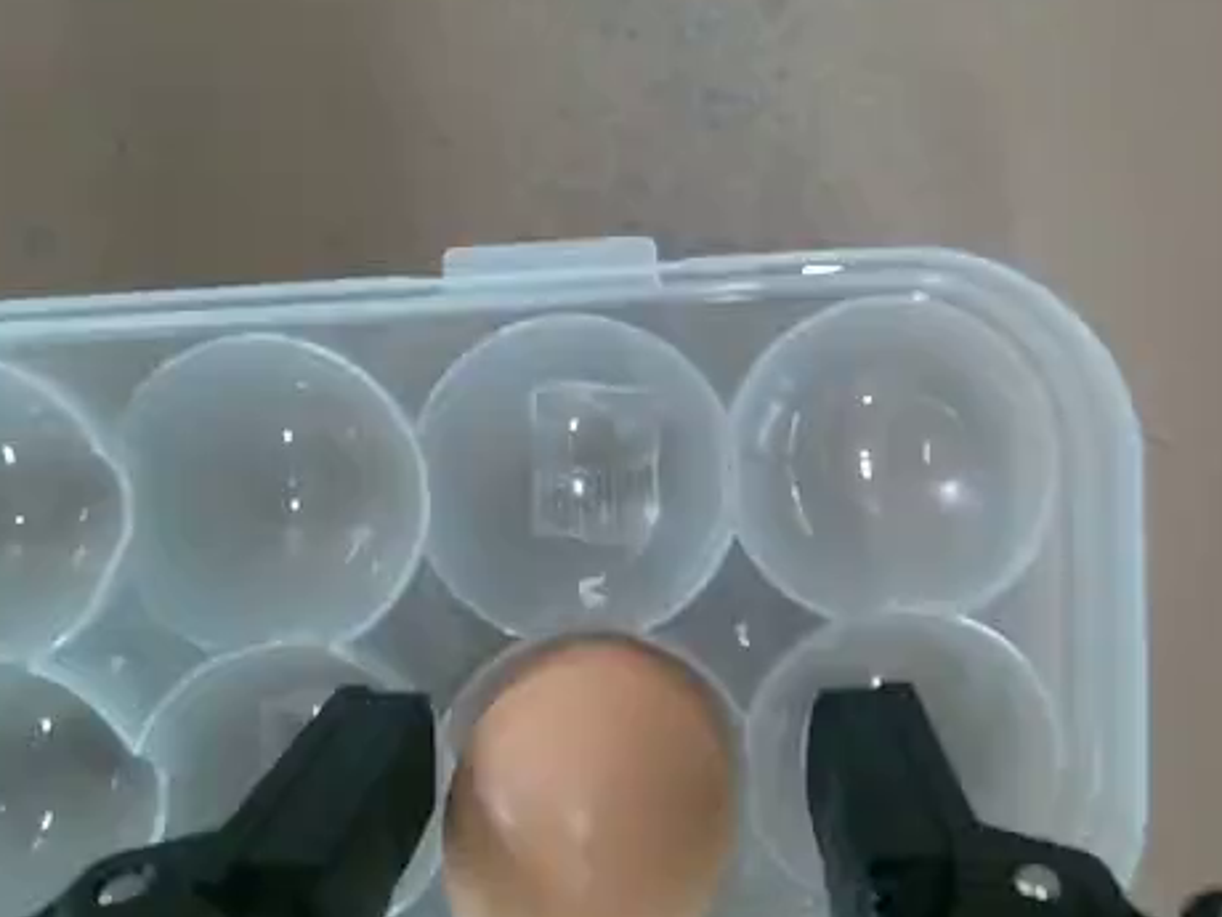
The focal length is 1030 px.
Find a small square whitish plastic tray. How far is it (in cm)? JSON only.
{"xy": [139, 519], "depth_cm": 16.1}
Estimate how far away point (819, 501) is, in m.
0.166
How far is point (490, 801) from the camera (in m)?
0.147
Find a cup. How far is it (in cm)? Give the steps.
Pixel: (274, 463)
Edges: (264, 336), (290, 635)
Size in the image = sqrt((290 - 264)^2 + (635 - 336)^2) = 300 px
Real size: about 4.8 cm
Distance from the camera = focal length * real size / size in the image = 1030 * 4.8 / 300 = 16.5 cm
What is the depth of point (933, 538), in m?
0.164
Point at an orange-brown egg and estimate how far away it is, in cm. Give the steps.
Pixel: (593, 798)
Edges: (447, 822), (734, 822)
Size in the image = 734 - 447 = 287 px
Real size: about 4.2 cm
Distance from the camera = focal length * real size / size in the image = 1030 * 4.2 / 287 = 15.1 cm
